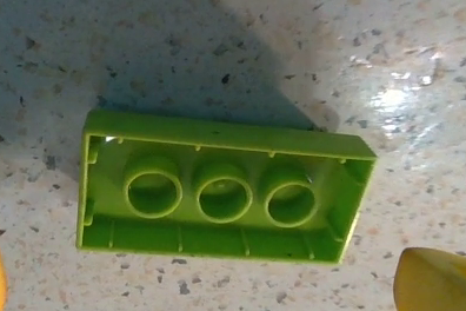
Determine the left-right offset of the upturned green brick at pixel 221,200 from the fingertips. [m] 0.005 right
Tell me whether the jaws would still fall short of the upturned green brick at pixel 221,200 once pushed 0.03 metres along their axis. nope
Teleop check: in the wrist view, should I jog up or down to line up with the upturned green brick at pixel 221,200, and how far, in m? 0.003 up
